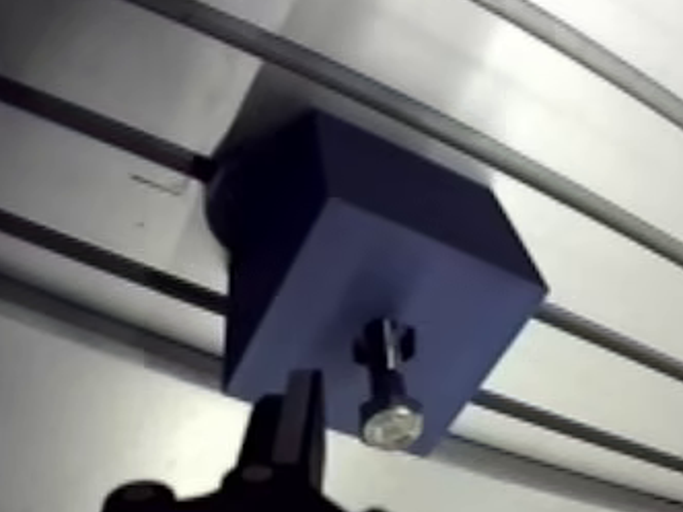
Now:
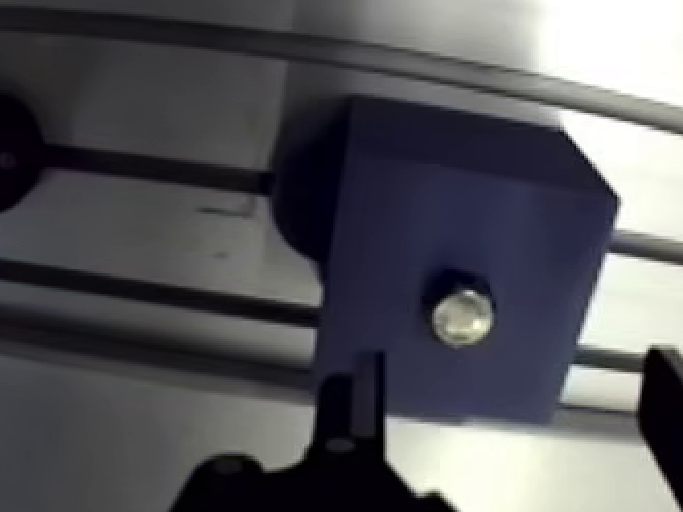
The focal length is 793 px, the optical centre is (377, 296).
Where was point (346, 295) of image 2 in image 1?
[286, 314]
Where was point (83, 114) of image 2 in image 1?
[41, 53]
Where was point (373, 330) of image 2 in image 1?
[295, 342]
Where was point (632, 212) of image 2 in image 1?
hidden
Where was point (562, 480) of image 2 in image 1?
[396, 489]
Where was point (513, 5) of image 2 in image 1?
[485, 67]
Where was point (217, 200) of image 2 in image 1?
[150, 171]
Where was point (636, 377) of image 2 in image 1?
[484, 412]
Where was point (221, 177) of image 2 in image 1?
[158, 149]
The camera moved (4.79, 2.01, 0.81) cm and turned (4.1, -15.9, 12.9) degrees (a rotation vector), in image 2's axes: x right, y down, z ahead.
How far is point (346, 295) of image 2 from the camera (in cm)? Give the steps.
Same point in image 1: (286, 314)
Lens distortion: small
Corrected for the turn = (286, 314) rotated by (-4.1, 15.9, -12.9) degrees = (519, 366)
Shift in x = 519 - 346 = 173 px
Pixels from centre = 519 - 377 = 142 px
Depth = (focal length * move right - pixels from centre * move ahead) / shift = (793 * 4.79 - 142 * 0.81) / 173 = (3798.47 - 115.02) / 173 = 3683.45 / 173 = 21.3 cm
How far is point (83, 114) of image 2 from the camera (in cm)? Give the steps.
Same point in image 1: (41, 53)
Lens distortion: too large to triangulate
Estimated depth: about 26.2 cm
